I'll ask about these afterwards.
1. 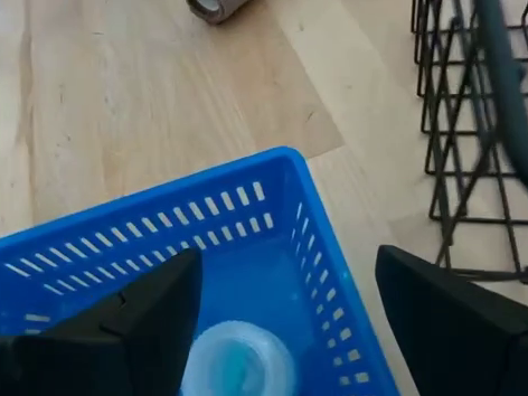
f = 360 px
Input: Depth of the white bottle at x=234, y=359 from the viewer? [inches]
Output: 4
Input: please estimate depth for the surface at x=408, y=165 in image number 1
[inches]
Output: 8
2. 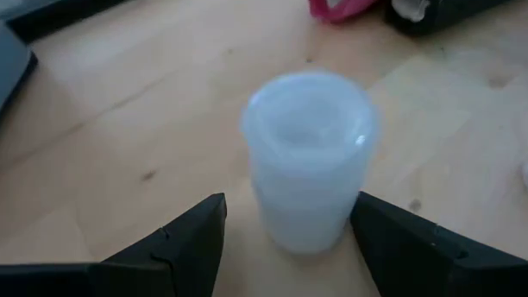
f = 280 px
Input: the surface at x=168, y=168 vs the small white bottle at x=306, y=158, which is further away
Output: surface at x=168, y=168
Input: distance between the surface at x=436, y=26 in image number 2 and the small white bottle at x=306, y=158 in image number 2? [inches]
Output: 6
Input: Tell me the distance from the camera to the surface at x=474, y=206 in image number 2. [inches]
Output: 4
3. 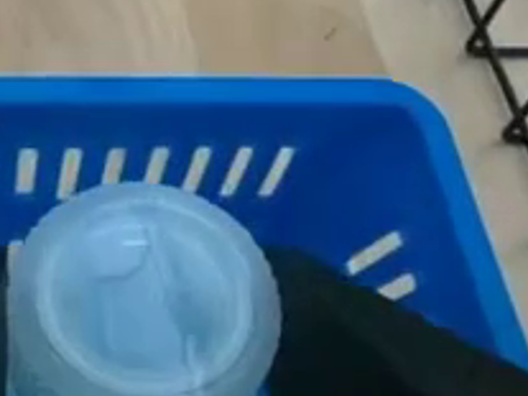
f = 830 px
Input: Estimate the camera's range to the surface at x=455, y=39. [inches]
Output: 9
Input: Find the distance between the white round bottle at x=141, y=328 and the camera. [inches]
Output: 4
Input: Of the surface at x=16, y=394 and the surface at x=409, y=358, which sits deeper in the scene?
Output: surface at x=16, y=394
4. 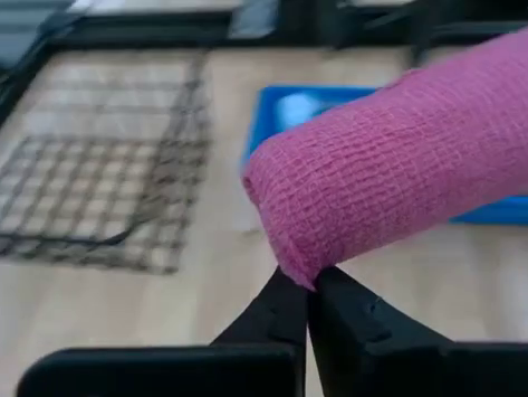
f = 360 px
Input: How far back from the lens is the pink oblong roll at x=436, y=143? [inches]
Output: 4
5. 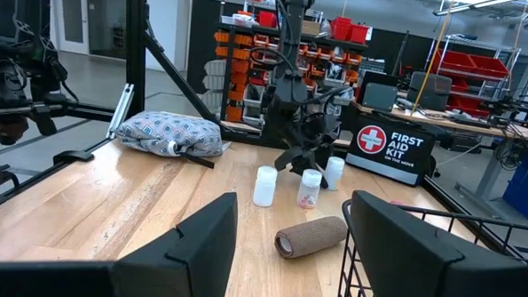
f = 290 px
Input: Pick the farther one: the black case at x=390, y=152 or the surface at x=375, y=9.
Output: surface at x=375, y=9
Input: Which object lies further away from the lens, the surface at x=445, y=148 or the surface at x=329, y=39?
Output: surface at x=445, y=148
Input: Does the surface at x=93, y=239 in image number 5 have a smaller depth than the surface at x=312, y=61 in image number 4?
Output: yep
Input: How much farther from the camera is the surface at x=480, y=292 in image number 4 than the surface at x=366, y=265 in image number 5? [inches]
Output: 8
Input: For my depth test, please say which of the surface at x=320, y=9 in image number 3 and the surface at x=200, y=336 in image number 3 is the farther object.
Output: surface at x=320, y=9 in image number 3
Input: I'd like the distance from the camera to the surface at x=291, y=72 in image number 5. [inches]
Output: 22
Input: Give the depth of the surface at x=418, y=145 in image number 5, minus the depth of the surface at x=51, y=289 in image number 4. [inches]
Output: 12
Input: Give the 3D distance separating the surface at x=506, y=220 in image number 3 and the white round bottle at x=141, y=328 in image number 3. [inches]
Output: 5
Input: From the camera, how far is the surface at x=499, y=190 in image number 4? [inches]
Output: 4
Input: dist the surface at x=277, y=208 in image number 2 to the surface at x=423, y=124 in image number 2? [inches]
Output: 4
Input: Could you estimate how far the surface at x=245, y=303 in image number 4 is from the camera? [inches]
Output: 12
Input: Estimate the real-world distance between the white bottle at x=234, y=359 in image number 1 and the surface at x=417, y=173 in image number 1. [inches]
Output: 5
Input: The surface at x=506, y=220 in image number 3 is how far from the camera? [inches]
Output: 8
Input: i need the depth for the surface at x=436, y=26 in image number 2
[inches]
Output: 6
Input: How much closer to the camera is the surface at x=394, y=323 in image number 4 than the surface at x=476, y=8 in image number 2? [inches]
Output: 4
